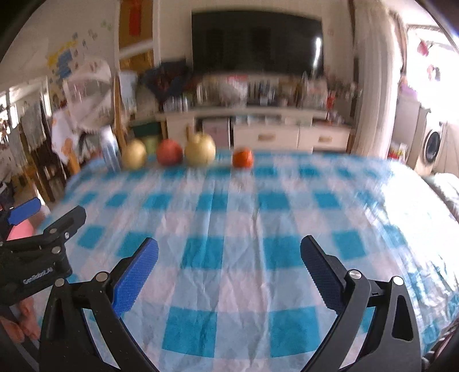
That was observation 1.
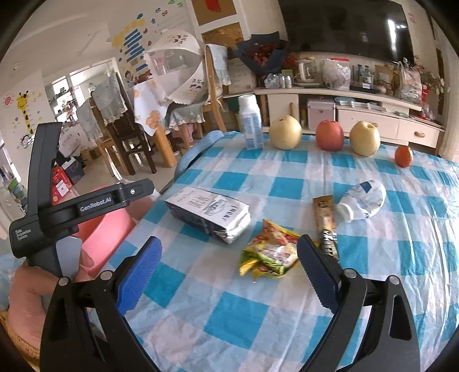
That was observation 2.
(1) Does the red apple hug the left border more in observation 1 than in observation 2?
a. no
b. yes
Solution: b
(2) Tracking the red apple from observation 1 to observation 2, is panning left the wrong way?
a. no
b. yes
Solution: b
